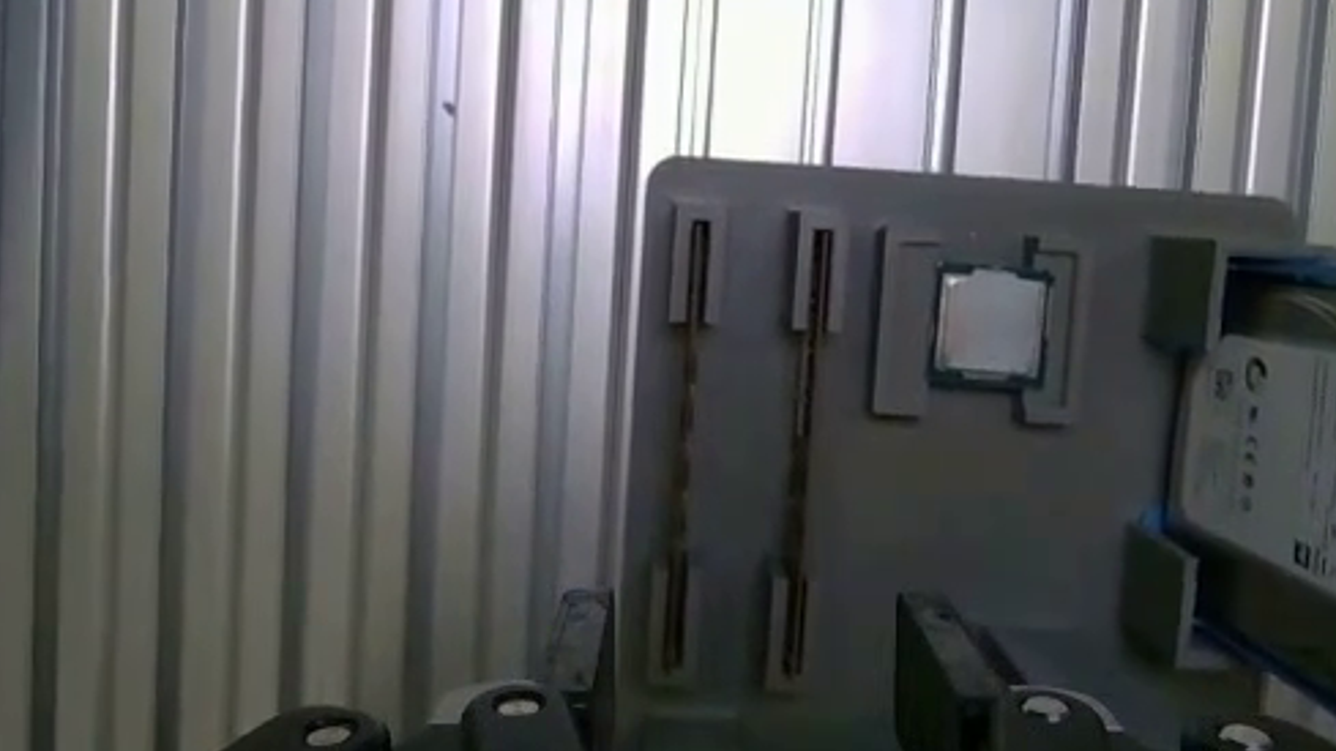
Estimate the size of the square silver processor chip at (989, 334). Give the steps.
Real span ≈ 3.6 cm
Edges: (985, 385), (995, 268)
Span in pixels = √((995 − 985)² + (385 − 268)²) = 117 px
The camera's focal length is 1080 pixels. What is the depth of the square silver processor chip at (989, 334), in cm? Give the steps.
Distance from the camera = focal length × real span / span in pixels = 1080 × 3.6 / 117 = 33.2 cm
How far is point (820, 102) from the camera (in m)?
0.342
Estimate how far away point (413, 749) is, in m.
0.109
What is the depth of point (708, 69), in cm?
34.0
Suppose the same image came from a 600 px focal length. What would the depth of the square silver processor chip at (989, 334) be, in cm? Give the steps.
Distance from the camera = focal length × real span / span in pixels = 600 × 3.6 / 117 = 18.5 cm
